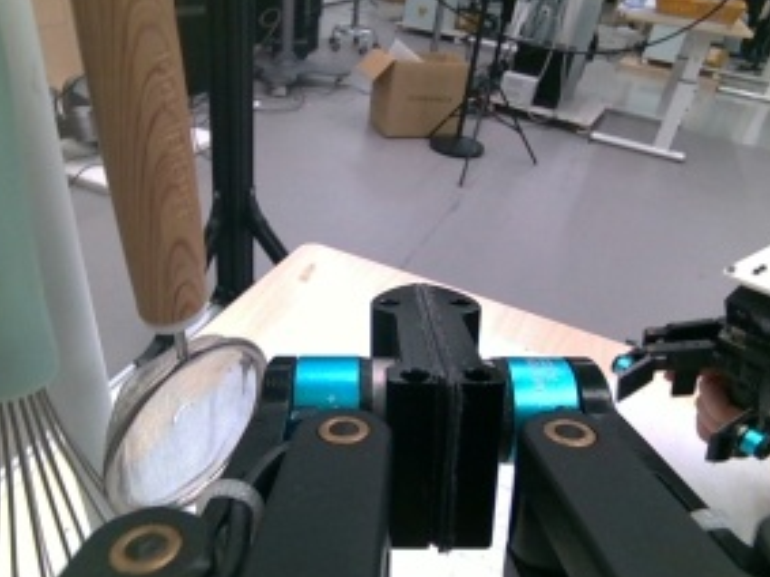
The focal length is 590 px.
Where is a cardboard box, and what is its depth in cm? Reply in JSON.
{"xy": [420, 88], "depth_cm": 290.0}
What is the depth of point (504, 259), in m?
2.103
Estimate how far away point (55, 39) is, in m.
2.649
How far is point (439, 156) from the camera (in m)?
2.865
